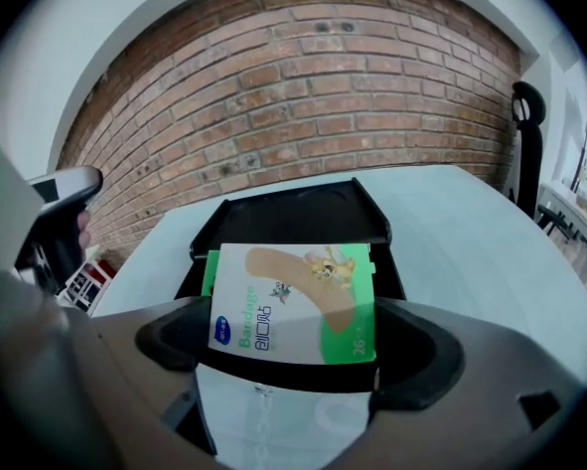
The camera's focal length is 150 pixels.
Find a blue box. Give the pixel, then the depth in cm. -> This image doesn't seem to have a blue box in it.
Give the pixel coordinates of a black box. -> (294, 223)
